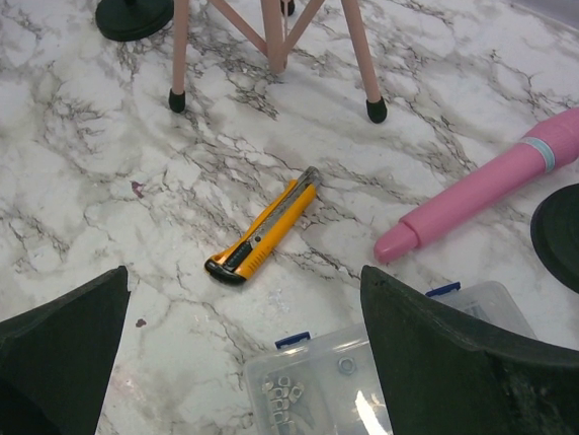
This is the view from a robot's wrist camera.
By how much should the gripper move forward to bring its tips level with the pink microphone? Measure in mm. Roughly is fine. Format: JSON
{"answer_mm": 188}
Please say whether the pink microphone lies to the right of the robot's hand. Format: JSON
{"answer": true}
